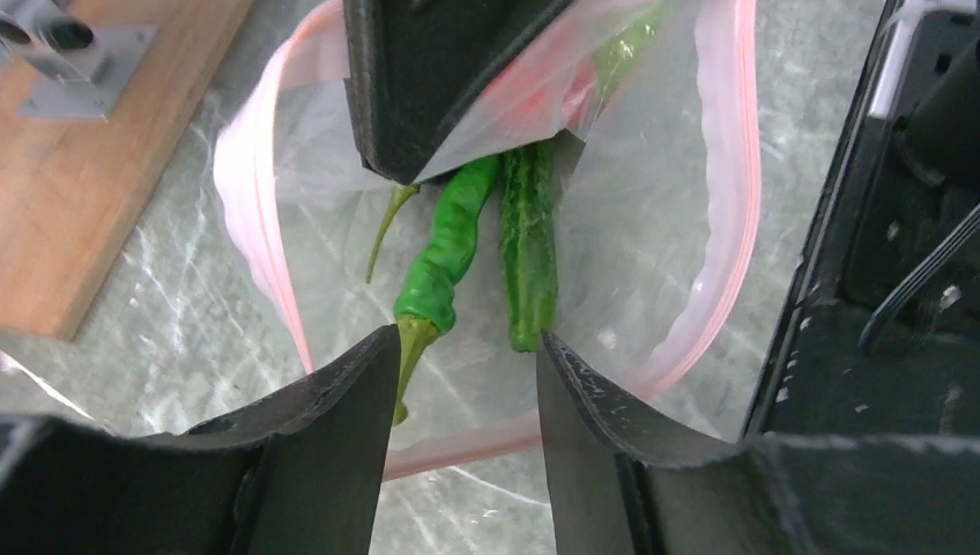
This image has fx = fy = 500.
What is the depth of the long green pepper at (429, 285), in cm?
21.4
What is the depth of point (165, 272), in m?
0.33
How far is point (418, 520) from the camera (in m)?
0.24
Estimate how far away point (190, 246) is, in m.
0.34
